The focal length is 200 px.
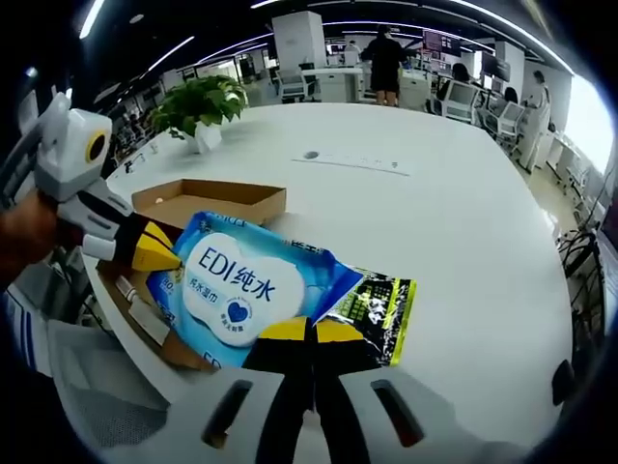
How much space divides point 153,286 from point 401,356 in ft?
0.896

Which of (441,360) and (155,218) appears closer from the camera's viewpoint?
(441,360)

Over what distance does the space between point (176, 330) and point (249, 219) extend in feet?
0.517

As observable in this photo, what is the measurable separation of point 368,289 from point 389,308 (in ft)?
0.127

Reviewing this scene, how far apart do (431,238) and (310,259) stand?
249 millimetres

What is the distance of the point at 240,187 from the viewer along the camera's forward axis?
370mm

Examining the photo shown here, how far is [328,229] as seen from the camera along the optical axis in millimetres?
330

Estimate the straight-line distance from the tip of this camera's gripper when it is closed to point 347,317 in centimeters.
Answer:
12.0

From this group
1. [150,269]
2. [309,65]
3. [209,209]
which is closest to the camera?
[150,269]

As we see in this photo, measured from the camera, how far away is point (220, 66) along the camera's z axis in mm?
4198

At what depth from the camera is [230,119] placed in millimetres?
653

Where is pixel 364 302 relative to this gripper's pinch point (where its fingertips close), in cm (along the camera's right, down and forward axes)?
(5.8, 3.8, 11.1)

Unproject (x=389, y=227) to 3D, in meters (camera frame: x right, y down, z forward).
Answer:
(0.131, -0.001, 0.315)

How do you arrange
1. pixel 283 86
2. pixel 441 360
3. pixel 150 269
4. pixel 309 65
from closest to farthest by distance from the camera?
1. pixel 150 269
2. pixel 441 360
3. pixel 283 86
4. pixel 309 65

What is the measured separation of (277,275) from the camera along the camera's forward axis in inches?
5.35

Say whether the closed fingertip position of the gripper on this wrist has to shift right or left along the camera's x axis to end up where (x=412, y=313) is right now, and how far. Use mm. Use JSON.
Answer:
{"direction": "right", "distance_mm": 119}

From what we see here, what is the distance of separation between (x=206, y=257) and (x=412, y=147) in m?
0.572

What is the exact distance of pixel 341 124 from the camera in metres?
0.650

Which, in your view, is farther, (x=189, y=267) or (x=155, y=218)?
(x=155, y=218)

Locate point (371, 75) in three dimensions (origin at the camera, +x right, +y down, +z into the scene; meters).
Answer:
(0.805, -1.994, 2.023)

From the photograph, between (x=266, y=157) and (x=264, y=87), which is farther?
(x=264, y=87)

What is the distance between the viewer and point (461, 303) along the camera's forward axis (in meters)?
0.209

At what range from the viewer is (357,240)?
30.9 centimetres

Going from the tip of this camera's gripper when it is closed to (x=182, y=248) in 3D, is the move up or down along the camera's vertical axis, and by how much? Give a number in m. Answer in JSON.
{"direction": "up", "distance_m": 0.036}

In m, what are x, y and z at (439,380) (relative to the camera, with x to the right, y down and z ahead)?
(0.153, 0.179, 0.150)

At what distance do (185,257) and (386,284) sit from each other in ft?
0.785

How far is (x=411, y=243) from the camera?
0.949 ft
